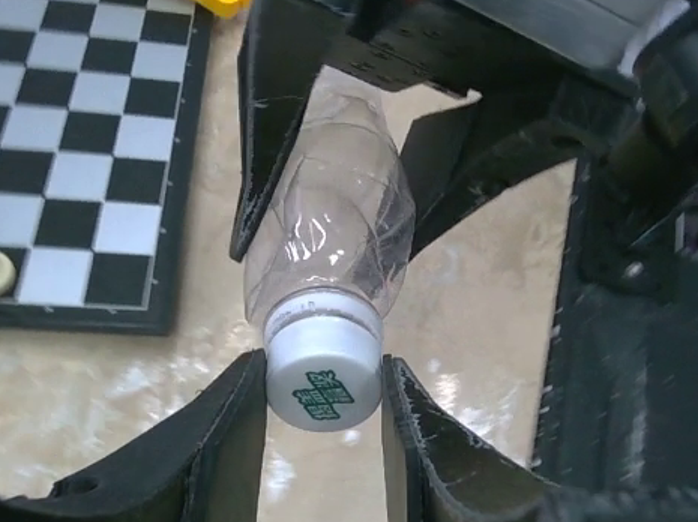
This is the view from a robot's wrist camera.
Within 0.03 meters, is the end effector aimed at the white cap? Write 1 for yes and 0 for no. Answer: 1
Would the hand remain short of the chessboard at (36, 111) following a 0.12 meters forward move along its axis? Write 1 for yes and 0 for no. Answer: 1
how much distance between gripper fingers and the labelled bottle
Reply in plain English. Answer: 0.030 meters.
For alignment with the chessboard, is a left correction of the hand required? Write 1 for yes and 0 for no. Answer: 1
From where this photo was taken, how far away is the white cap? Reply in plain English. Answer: 0.139 meters.
